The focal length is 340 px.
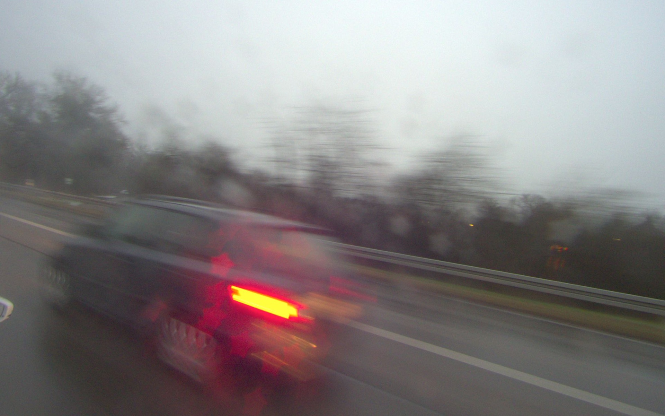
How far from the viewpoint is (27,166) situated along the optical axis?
975 inches

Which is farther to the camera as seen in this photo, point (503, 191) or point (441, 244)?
point (503, 191)

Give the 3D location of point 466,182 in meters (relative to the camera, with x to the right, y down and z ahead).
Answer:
(8.51, -2.16, 21.96)

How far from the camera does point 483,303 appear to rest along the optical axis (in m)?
8.17

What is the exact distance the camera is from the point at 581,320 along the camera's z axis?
742cm

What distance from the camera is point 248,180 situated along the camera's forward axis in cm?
2376

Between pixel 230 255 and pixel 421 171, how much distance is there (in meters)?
17.1

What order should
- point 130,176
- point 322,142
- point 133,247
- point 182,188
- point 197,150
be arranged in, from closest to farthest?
point 133,247 < point 322,142 < point 197,150 < point 182,188 < point 130,176

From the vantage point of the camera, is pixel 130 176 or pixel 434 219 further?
pixel 130 176

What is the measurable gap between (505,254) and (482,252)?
106cm

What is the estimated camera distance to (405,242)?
691 inches

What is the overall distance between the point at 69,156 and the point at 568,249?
62348mm

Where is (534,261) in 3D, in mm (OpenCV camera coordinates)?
(9247, 1969, 15787)

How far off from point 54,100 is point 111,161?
62.4ft

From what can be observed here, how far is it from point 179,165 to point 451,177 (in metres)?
21.8

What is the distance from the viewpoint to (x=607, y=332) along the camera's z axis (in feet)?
22.6

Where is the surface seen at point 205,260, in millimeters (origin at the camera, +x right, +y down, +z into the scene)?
(-1033, 334, 2738)

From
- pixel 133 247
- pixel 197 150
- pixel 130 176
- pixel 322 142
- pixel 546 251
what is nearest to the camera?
pixel 133 247

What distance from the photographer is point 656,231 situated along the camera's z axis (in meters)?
16.9

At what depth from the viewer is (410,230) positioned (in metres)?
17.9

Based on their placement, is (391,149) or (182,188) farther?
(182,188)

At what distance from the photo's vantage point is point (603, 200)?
16.4 meters

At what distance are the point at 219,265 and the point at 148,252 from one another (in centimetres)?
108
